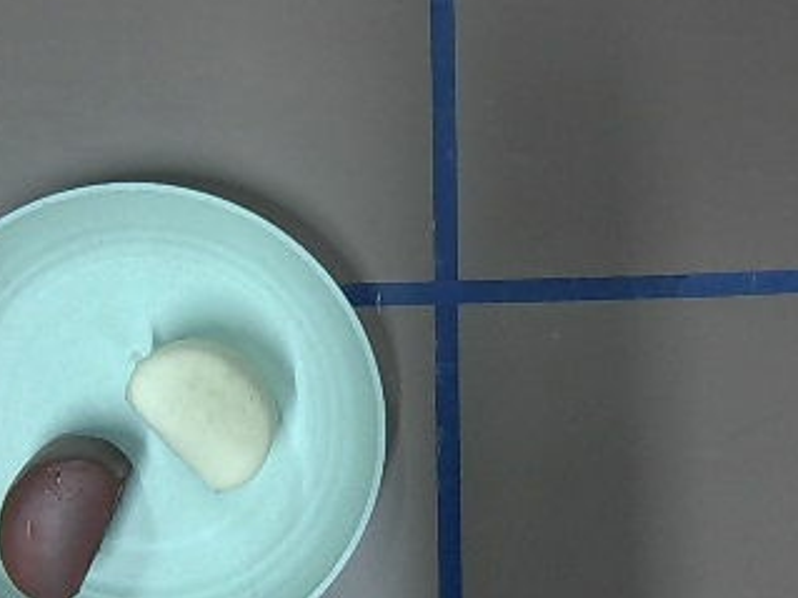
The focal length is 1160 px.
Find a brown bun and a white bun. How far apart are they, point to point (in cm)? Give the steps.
Brown bun: pixel (61, 524), depth ≈ 44.9 cm
White bun: pixel (203, 411), depth ≈ 44.7 cm
Difference in the image plane ≈ 7.1 cm
Depth difference = 44.9 - 44.7 = 0.2 cm
Straight-line distance = √(difference in the image plane² + depth difference²) = √(7.1² + 0.2²) = 7.1 cm
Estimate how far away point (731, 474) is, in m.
0.50
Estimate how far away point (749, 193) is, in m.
0.49
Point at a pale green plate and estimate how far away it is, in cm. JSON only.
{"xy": [33, 359], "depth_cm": 48.3}
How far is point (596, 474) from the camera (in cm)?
49.9
